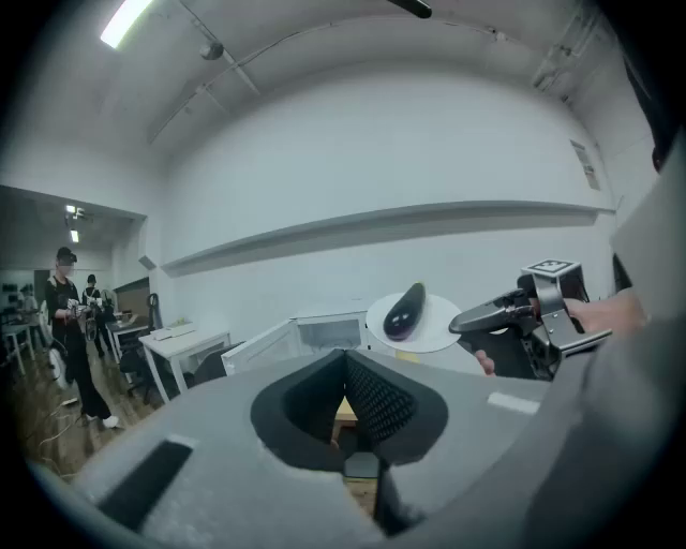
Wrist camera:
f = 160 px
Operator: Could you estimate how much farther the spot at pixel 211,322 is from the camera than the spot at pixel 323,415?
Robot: About 119.2 cm
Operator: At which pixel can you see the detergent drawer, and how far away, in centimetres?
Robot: Not visible
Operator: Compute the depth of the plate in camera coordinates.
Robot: About 23.2 cm
